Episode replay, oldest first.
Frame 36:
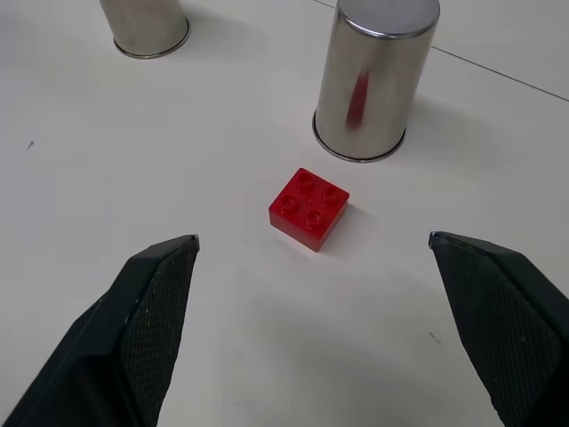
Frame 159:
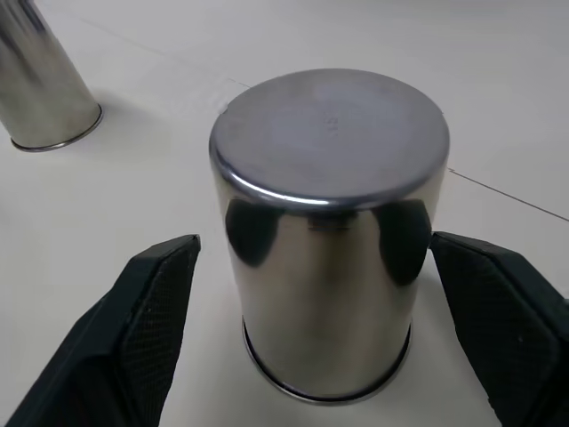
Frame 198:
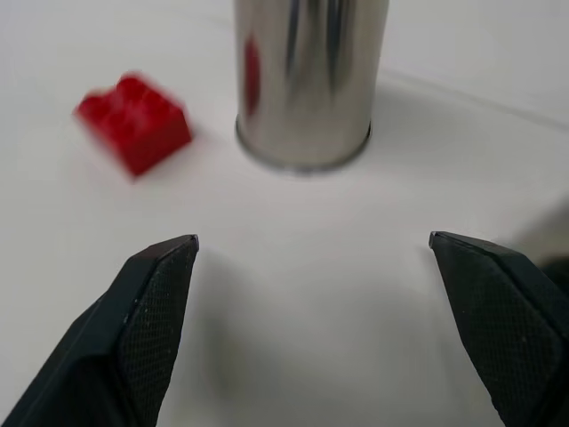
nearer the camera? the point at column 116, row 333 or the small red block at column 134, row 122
In this photo, of the point at column 116, row 333 and the small red block at column 134, row 122, the one closer to the camera is the point at column 116, row 333.
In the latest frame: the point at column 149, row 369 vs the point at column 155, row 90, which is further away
Out of the point at column 149, row 369 and the point at column 155, row 90, the one further from the camera is the point at column 155, row 90.
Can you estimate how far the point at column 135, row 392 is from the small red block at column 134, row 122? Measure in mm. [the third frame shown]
From the small red block at column 134, row 122 to the point at column 135, row 392 it is 113 millimetres.
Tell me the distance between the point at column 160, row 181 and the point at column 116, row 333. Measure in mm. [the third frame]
The point at column 160, row 181 and the point at column 116, row 333 are 106 millimetres apart.
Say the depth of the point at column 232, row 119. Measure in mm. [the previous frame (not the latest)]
The point at column 232, row 119 appears at a camera distance of 85 millimetres.
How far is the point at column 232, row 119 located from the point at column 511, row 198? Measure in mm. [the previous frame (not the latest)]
The vector from the point at column 232, row 119 to the point at column 511, row 198 has a length of 138 millimetres.
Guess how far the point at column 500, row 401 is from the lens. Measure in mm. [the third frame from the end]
The point at column 500, row 401 has a depth from the camera of 70 millimetres.
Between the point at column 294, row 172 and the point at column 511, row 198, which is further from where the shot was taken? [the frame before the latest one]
When the point at column 511, row 198 and the point at column 294, row 172 are compared by camera distance, the farther is the point at column 511, row 198.
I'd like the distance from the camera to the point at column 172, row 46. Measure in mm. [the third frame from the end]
In camera coordinates, the point at column 172, row 46 has a depth of 270 millimetres.
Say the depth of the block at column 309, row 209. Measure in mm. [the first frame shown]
The camera is separated from the block at column 309, row 209 by 183 millimetres.
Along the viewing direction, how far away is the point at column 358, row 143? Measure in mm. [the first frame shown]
Relative to the camera, the point at column 358, row 143 sits at a depth of 215 millimetres.
